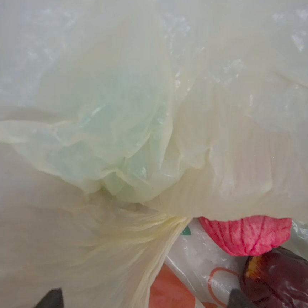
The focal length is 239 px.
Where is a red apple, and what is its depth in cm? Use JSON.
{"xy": [249, 238], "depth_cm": 15.4}
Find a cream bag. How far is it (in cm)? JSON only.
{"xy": [67, 56], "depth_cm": 8.0}
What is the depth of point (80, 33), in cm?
7.7
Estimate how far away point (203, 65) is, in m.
0.092
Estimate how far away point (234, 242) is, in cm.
15.7
